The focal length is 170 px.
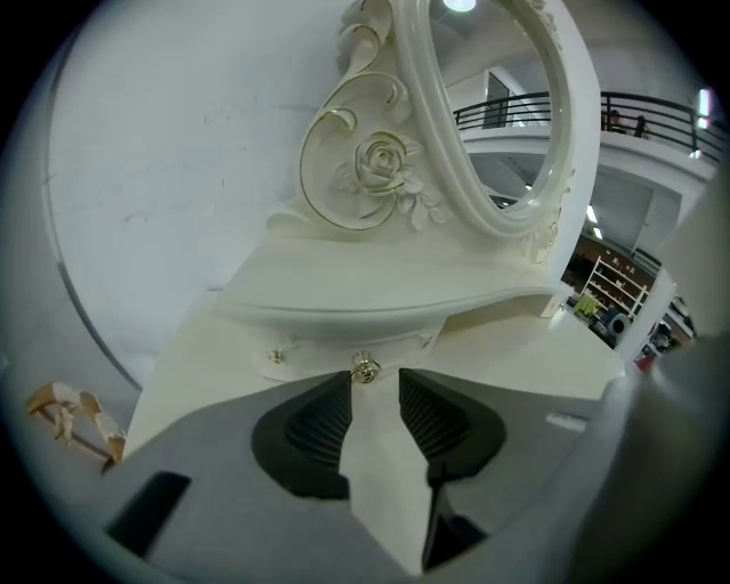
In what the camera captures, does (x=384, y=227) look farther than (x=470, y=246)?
No

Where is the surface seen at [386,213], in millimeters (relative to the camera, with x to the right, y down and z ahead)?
(24, -99, 211)

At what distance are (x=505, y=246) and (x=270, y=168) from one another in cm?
45.6

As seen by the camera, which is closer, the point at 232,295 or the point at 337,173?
the point at 232,295

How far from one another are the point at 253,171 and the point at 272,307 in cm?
20.6

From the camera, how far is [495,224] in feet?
0.851

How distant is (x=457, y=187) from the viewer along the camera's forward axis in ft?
0.675

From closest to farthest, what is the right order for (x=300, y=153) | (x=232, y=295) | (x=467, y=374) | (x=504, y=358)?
(x=232, y=295) < (x=300, y=153) < (x=467, y=374) < (x=504, y=358)

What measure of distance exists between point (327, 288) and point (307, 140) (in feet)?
0.530

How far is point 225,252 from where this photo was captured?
0.207 m

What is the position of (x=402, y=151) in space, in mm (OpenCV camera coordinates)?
(39, -160, 164)

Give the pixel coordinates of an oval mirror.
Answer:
(502,108)

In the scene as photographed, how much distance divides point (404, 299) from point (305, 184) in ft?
0.533

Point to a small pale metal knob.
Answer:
(365, 368)

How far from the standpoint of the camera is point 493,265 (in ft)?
1.007

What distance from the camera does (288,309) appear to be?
9.0 cm

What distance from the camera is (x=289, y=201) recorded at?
17.8 centimetres

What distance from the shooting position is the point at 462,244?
0.899 ft

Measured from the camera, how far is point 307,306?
0.094 meters
